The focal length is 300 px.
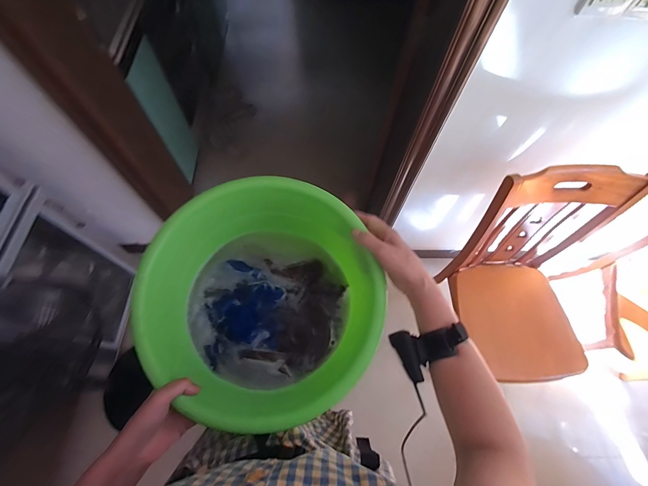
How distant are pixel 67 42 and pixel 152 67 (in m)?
0.619

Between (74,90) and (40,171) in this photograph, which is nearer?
(74,90)

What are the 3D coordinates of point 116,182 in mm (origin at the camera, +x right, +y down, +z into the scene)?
(-765, -223, 1116)

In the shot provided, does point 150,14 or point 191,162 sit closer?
point 150,14

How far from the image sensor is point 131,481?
366 millimetres

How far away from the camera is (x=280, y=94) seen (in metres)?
2.225

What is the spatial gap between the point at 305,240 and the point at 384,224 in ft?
0.549

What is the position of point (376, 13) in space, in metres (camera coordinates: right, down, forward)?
(0.402, -1.754, 2.315)

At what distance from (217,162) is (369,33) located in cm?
165.2

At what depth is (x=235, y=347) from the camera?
1.682ft

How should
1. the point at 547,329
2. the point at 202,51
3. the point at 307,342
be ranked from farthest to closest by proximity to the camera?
the point at 202,51 > the point at 547,329 > the point at 307,342

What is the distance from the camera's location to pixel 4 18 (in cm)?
60.5

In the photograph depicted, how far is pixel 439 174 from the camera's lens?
97.9 centimetres

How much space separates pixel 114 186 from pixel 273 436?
43.17 inches

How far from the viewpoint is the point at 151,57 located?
4.064ft

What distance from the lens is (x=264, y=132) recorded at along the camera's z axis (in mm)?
1904

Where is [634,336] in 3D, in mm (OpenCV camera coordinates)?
(1123, 339, 1095)

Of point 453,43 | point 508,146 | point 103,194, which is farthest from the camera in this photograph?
point 103,194

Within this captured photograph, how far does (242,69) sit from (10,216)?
179.0 centimetres

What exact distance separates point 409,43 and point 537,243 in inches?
30.35

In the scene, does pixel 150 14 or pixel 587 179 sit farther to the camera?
pixel 150 14

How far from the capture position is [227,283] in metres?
0.560

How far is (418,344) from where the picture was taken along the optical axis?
16.72 inches
